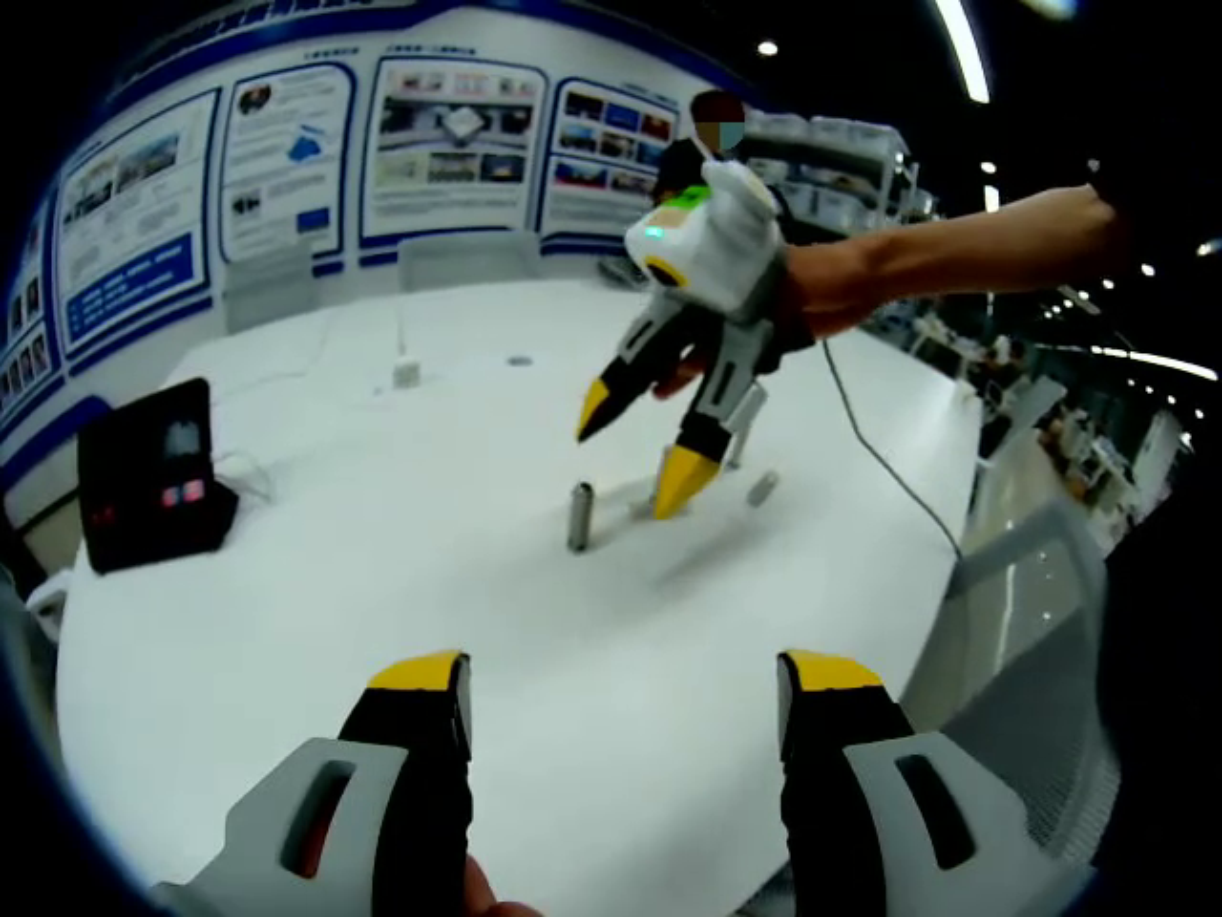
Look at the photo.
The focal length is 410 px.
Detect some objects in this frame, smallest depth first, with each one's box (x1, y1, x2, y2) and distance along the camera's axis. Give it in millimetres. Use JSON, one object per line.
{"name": "silver metal cylinder", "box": [567, 481, 594, 552], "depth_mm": 281}
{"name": "silver metal cylinder", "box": [747, 470, 779, 508], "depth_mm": 392}
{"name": "gray mesh chair", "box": [397, 231, 542, 292], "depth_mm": 917}
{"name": "white storage bin", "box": [811, 187, 873, 235], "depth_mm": 1895}
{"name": "blue white poster", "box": [540, 78, 678, 241], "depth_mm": 1910}
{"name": "white storage bin", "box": [779, 181, 817, 220], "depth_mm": 2029}
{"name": "white storage bin", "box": [747, 157, 790, 185], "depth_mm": 2098}

